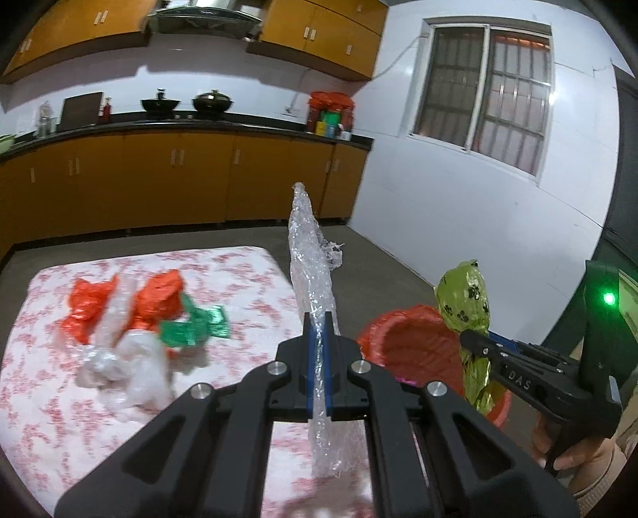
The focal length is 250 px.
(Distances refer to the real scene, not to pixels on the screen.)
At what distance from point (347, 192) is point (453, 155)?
3.277ft

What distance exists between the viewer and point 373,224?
6.769ft

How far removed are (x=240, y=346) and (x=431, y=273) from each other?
5.273ft

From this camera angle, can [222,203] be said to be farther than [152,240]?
Yes

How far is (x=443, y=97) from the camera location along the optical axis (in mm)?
1478

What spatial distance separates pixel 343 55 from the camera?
1.544 meters

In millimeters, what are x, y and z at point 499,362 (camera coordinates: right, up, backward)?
(129, -72, -127)

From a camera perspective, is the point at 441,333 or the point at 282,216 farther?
the point at 282,216

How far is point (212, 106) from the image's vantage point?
134.0 cm

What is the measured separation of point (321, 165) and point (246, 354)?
1.772m

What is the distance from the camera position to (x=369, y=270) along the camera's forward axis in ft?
5.409

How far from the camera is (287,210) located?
1901 mm

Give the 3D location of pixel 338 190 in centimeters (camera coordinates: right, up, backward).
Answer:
(17.8, 60.4, -204.2)

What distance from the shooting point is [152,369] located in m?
0.188

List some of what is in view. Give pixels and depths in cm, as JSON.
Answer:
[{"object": "green wrapper", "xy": [195, 326], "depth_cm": 25.7}, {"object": "flower-print table", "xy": [239, 279], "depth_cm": 42.6}]

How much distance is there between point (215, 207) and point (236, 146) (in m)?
0.441

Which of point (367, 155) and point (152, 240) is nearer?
point (152, 240)

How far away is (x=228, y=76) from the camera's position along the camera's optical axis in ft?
4.965
